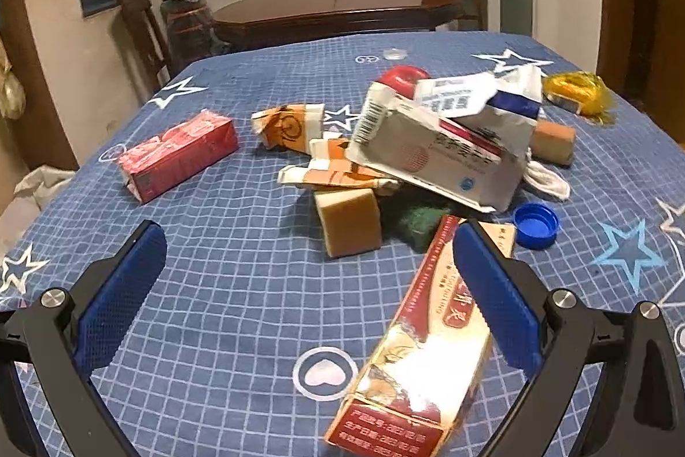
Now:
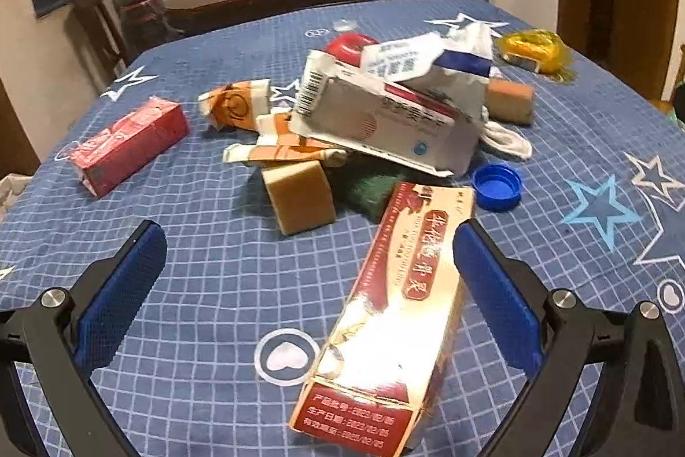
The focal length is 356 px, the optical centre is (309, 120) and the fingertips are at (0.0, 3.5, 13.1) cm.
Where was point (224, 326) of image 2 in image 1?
[266, 340]
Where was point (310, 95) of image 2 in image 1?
[368, 125]
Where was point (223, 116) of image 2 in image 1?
[275, 135]
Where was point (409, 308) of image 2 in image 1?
[448, 335]
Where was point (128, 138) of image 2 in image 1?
[179, 148]
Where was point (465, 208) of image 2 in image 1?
[506, 245]
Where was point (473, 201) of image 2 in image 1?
[513, 238]
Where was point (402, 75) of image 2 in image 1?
[455, 112]
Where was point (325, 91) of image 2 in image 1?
[383, 122]
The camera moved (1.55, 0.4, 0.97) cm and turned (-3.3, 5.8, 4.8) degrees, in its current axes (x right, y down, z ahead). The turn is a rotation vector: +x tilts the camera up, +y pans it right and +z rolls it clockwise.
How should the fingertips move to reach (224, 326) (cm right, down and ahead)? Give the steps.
Same point in image 1: (266, 340)
Lens distortion: too large to triangulate
Depth by eye ≈ 18.1 cm
Right of the camera ≈ -5.1 cm
Down from the camera ≈ 12.2 cm
Offset = (right, down, depth) - fingertips = (-5.1, 12.2, 18.1) - (0.0, 3.5, 13.1) = (-5.1, 8.7, 5.0) cm
Is that point where the fingertips would close? no
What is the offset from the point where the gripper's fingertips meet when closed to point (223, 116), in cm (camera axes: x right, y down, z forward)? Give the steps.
Same point in image 1: (275, 135)
Lens distortion: too large to triangulate
Depth by eye ≈ 36.2 cm
Right of the camera ≈ -9.0 cm
Down from the camera ≈ -0.4 cm
Offset = (right, down, depth) - fingertips = (-9.0, -0.4, 36.2) - (0.0, 3.5, 13.1) = (-9.0, -3.9, 23.1) cm
Is that point where the fingertips would close? no
